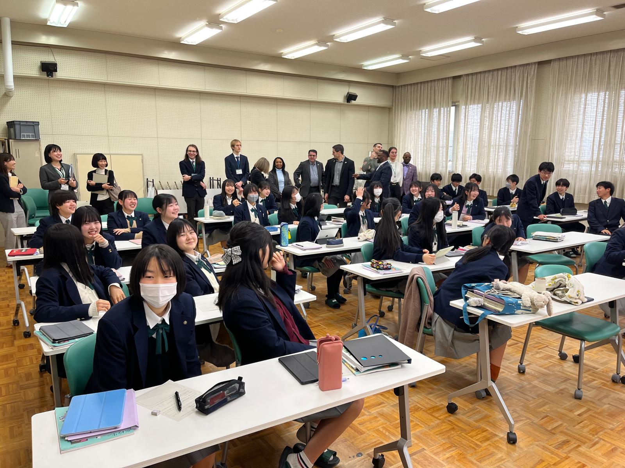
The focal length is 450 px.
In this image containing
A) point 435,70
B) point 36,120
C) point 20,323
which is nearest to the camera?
point 20,323

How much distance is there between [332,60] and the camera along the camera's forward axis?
10164mm

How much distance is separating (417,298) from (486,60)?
8.30 m

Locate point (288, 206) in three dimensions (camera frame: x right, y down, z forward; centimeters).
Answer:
(-33, -38, 616)

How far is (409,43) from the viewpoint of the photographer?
850 cm

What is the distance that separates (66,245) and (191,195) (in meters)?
5.44

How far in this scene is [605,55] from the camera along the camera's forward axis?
8047mm

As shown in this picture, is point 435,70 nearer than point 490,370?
No

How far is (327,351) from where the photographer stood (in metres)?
1.80

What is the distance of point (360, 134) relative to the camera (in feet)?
39.2

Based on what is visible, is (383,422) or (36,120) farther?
(36,120)

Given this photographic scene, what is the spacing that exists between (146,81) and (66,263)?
699cm

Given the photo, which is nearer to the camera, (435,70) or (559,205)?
(559,205)

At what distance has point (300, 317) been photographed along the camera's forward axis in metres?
2.54

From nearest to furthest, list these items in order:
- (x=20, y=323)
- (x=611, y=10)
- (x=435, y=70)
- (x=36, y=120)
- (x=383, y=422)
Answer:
(x=383, y=422), (x=20, y=323), (x=611, y=10), (x=36, y=120), (x=435, y=70)

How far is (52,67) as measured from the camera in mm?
7656

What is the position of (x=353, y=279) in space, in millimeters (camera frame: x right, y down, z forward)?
(573, 638, 6277)

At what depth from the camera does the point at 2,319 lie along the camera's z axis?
4562 millimetres

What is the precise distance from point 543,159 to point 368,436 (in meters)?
8.21

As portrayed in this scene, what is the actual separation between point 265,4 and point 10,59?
4304mm

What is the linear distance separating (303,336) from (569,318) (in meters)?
2.14

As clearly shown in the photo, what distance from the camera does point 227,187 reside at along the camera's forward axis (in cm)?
696

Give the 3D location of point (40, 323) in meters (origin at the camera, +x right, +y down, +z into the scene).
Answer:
(-1.52, 0.50, 2.52)
